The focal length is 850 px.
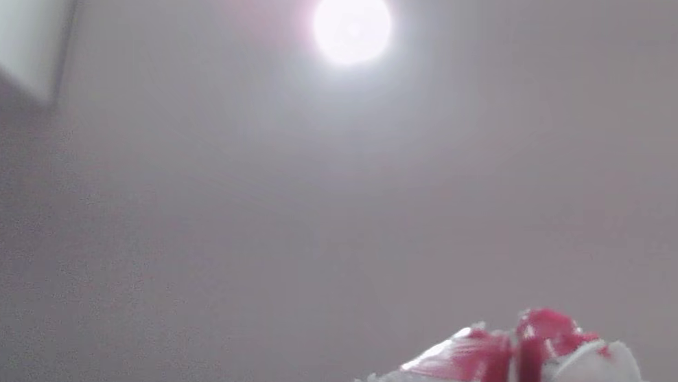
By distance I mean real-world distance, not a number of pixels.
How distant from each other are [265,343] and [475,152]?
0.641 meters

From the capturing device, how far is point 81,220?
197.2cm

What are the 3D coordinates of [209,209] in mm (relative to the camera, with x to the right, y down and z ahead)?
(-301, 45, 1942)

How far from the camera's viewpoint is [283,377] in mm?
1855

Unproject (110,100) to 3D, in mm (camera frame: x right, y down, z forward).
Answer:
(-571, -218, 2015)

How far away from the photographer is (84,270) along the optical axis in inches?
76.71

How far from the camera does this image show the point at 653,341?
179.7cm

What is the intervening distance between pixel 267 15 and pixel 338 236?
56.1 centimetres

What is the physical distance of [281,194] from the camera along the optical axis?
1.930 m

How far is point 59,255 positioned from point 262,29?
2.452 feet

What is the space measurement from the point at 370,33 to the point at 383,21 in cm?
4.3

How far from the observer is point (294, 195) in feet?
6.324

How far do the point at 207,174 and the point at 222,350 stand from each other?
40.8 centimetres

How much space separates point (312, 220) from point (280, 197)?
0.299ft

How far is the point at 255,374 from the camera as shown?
186.2cm

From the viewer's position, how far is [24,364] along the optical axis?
1923 mm

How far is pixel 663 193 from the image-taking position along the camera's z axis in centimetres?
186.0

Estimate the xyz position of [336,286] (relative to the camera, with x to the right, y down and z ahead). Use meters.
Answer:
(-0.007, 0.211, 1.881)
